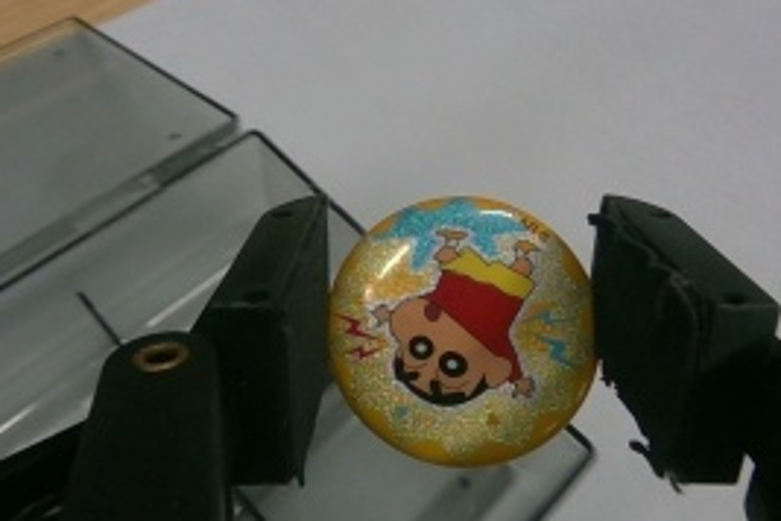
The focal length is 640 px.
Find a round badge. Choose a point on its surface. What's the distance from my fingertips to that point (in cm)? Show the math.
Where the fingertips would meet: at (457, 267), depth ≈ 11.4 cm
Round badge: at (460, 300), depth ≈ 8.9 cm
Forward = object depth - fingertip depth = 8.9 - 11.4 = -2.5 cm
Right of the fingertips ≈ -0.2 cm
Down from the fingertips ≈ 0.3 cm
Total distance = √(forward² + right² + down²) = √((-2.5)² + (-0.2)² + 0.3²) = 2.5 cm
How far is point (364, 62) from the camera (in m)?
0.26
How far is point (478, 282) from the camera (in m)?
0.09
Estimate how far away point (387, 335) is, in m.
0.09
